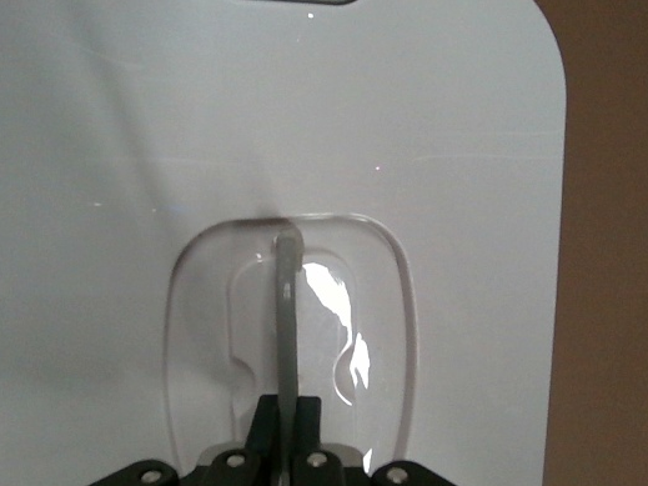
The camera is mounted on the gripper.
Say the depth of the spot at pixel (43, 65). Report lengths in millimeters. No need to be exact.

166 mm.

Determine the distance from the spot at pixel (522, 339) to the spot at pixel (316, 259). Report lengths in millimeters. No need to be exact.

105 mm.

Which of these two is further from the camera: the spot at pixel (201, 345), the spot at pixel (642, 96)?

The spot at pixel (642, 96).

